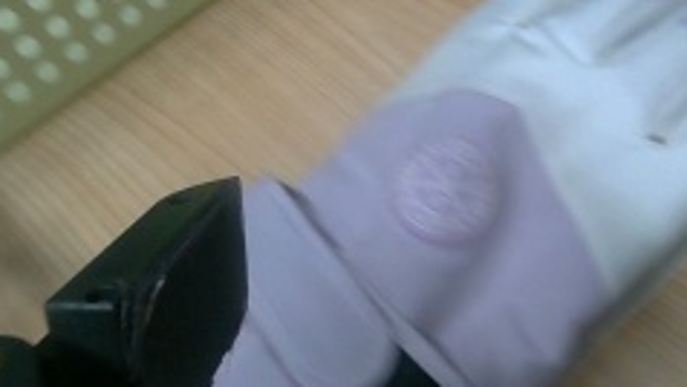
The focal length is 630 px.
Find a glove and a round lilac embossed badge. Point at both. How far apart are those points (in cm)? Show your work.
Glove: pixel (495, 218), depth: about 16.5 cm
Round lilac embossed badge: pixel (448, 186), depth: about 16.5 cm
Offset across the image: about 1.5 cm
Depth offset = 16.5 - 16.5 = 0.0 cm
Straight-line distance = sqrt(offset across the image^2 + depth offset^2) = sqrt(1.5^2 + 0.0^2) = 1.5 cm
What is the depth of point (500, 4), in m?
0.21
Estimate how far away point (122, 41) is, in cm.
30.0
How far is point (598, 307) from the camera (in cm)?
15.9
